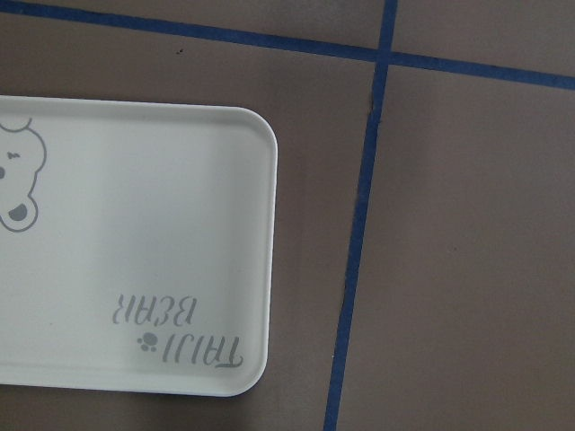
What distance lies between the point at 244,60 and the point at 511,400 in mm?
349

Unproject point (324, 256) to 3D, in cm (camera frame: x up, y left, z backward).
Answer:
(-3.4, -2.9, -33.3)

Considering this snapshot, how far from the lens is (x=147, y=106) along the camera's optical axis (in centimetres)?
32.5

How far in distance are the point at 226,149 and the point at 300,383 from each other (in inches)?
7.77

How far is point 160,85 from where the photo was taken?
329mm

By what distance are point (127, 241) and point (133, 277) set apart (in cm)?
2.8

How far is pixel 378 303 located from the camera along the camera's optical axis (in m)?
0.34

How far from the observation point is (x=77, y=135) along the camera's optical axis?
329 mm

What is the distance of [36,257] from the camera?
331mm

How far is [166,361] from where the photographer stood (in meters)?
0.33

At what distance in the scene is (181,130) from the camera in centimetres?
32.9

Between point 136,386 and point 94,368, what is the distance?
0.120ft

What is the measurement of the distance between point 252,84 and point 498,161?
0.20 metres

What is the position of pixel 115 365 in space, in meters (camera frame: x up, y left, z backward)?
(-0.122, 0.139, -0.333)

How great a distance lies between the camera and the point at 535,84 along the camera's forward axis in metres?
0.33

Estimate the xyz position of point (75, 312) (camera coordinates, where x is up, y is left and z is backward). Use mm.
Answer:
(-79, 170, -332)

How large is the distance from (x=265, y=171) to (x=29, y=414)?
275 mm

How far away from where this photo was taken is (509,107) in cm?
33.1
